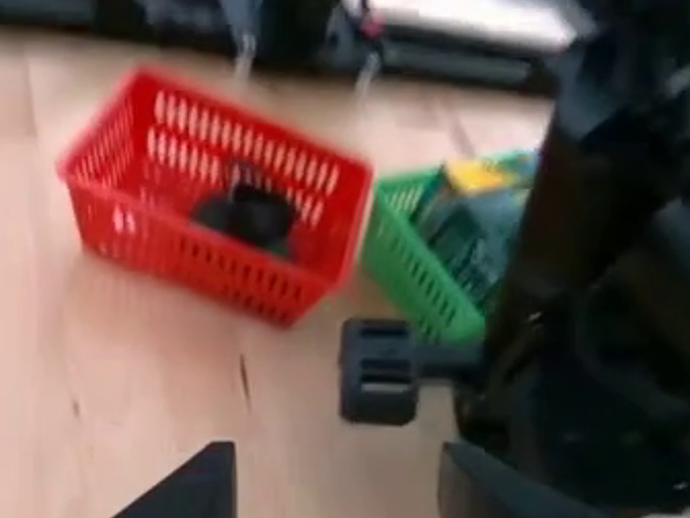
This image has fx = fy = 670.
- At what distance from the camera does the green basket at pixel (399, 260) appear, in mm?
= 406
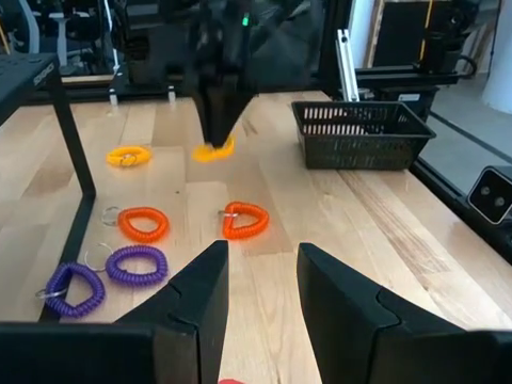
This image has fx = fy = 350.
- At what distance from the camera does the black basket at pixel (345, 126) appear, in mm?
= 495
